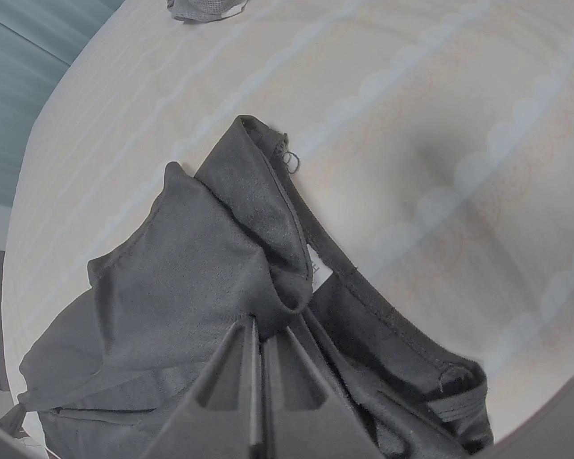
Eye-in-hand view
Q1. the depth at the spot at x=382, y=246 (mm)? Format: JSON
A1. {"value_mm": 113}

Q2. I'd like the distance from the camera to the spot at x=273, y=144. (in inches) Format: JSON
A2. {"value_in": 5.2}

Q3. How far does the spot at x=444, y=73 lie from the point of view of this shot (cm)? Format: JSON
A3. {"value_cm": 10.9}

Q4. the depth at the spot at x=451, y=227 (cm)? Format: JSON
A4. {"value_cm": 10.2}

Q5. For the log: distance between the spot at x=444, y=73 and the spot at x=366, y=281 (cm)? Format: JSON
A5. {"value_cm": 13.1}

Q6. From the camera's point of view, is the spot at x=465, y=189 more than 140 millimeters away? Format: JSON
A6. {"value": false}

